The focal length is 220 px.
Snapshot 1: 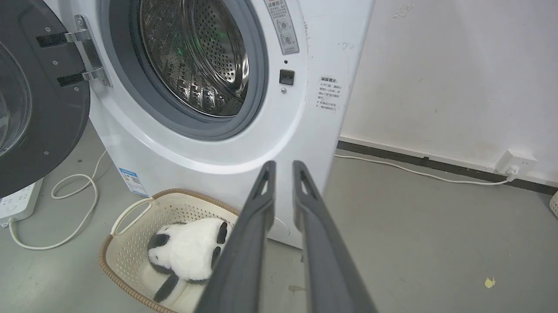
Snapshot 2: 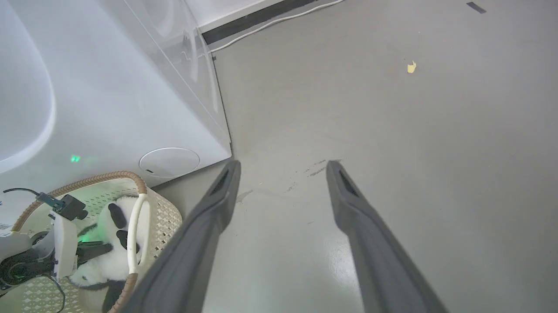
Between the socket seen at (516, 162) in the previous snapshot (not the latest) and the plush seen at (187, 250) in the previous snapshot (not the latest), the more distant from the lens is the socket.
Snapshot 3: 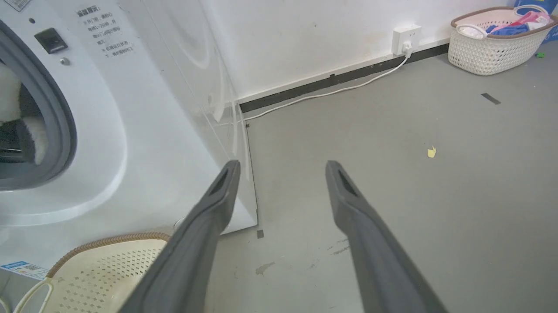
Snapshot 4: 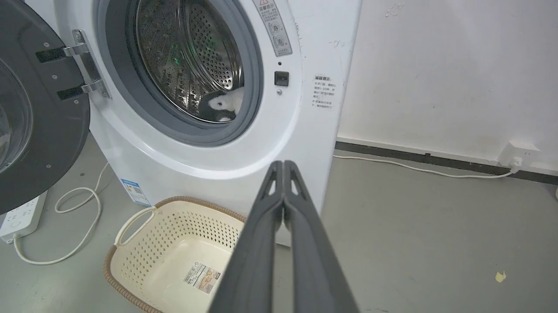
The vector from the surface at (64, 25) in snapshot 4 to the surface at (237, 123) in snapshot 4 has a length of 382 mm.
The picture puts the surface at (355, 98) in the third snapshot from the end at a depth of 531 mm.
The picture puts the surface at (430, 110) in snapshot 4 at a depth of 764 mm.
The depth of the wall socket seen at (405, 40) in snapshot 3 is 777 mm.
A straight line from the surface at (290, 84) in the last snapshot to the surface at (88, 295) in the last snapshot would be 706 mm long.
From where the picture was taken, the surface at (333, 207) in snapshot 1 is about 722 mm away.
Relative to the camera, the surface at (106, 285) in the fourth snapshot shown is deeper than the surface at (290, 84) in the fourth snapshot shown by 198 mm.
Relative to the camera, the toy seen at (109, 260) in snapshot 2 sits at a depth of 359 mm.
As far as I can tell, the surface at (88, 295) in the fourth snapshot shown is 511 mm from the camera.
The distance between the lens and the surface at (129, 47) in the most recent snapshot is 445 mm.
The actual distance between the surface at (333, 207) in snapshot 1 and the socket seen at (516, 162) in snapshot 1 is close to 697 mm.
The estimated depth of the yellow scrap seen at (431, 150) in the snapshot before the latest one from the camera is 575 mm.
